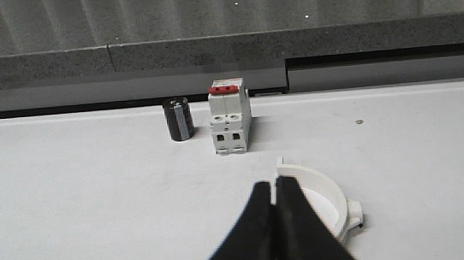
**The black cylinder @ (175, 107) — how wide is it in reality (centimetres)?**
~2.9 cm.

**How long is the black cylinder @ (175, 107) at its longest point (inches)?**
~2.0 in.

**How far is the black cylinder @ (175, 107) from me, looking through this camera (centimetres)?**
~49.3 cm.

